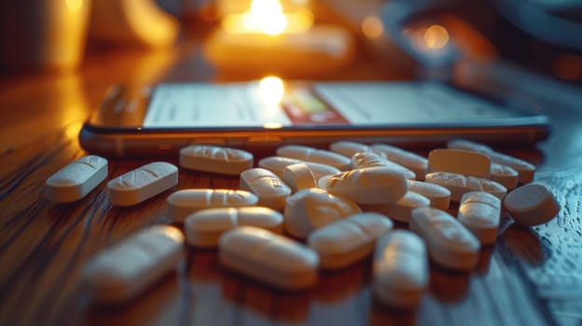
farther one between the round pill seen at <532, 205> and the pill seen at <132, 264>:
the round pill
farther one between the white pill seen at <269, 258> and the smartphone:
the smartphone
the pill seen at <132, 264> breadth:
0.009 meters
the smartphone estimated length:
0.132 meters
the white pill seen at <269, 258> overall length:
0.019 meters
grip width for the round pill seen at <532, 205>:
0.012 meters
